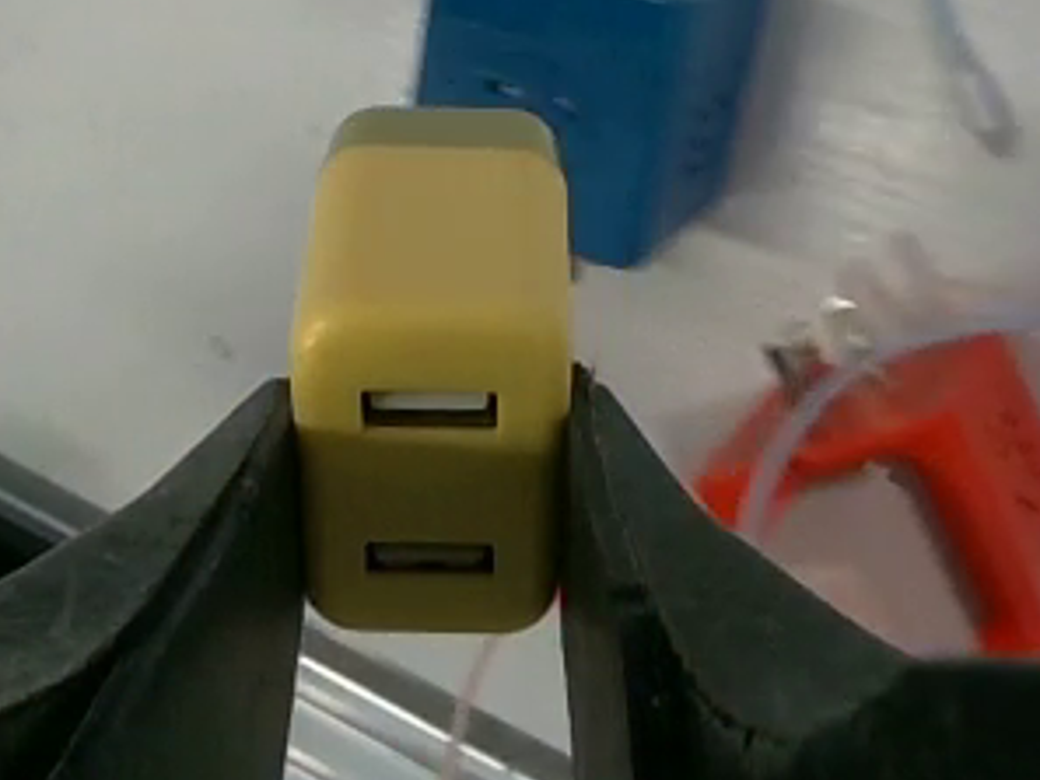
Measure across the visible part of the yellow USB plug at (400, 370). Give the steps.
Physical size: about 2.6 cm
Edges: (292, 370), (569, 370)
Size in pixels = 569 - 292 = 277 px
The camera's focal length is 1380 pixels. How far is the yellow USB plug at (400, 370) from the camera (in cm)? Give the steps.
Distance from the camera = focal length * physical size / size in pixels = 1380 * 2.6 / 277 = 13.0 cm
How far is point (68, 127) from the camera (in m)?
0.435
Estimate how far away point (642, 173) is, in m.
0.280
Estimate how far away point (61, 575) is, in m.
0.090
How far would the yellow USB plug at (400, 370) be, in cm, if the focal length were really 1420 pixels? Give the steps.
Distance from the camera = focal length * physical size / size in pixels = 1420 * 2.6 / 277 = 13.3 cm
